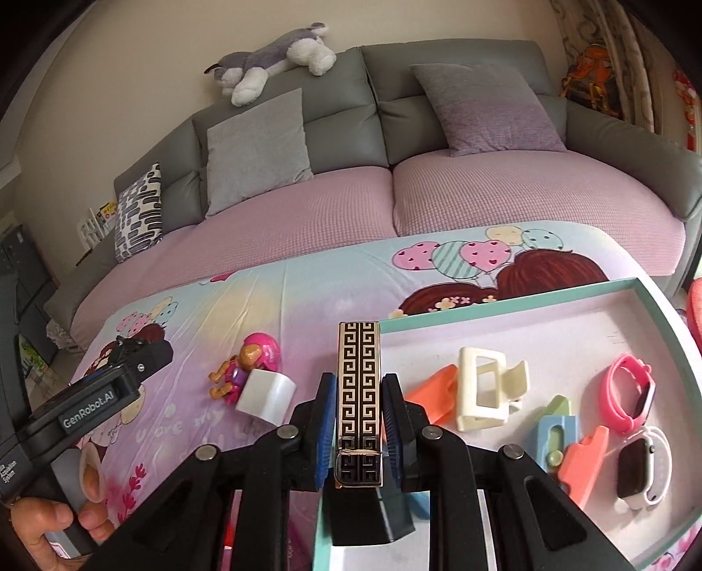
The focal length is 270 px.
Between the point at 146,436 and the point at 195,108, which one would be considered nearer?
the point at 146,436

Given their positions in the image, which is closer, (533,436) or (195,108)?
(533,436)

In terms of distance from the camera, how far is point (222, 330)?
1.041ft

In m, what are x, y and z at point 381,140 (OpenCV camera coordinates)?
(0.087, -0.589, 0.800)

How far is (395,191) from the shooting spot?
0.618 metres

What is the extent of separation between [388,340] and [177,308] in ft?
1.257

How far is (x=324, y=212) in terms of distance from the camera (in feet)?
1.758

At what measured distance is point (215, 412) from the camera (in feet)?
0.761

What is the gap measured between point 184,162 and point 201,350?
44.00 inches

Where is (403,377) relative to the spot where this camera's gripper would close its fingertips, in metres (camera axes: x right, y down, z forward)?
(0.037, 0.017, 0.079)

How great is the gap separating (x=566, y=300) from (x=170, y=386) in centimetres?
43.4

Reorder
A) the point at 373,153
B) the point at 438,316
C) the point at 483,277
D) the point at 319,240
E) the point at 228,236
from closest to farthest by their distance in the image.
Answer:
the point at 438,316 → the point at 483,277 → the point at 319,240 → the point at 228,236 → the point at 373,153

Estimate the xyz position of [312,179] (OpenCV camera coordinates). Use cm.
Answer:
(-13.1, -39.6, 74.4)

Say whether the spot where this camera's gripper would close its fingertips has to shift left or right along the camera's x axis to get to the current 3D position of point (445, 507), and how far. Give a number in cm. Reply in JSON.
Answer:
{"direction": "right", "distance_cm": 1.9}

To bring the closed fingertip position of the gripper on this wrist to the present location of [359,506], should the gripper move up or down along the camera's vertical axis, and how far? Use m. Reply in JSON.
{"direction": "down", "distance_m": 0.067}

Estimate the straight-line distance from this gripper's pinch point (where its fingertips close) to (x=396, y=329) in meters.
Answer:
0.098

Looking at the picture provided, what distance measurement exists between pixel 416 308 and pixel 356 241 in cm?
22.3

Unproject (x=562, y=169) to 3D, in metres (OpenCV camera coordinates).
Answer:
(0.484, -0.330, 0.429)

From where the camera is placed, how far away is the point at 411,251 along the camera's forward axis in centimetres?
33.2

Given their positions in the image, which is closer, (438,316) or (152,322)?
(438,316)

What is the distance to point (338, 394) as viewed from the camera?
11.4cm

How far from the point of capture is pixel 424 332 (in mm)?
217

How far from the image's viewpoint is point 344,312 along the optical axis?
282mm

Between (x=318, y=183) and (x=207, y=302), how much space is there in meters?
0.490

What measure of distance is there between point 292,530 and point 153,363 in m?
0.149

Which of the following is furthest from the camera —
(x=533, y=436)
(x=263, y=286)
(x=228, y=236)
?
(x=228, y=236)

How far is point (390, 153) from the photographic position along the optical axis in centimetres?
81.3
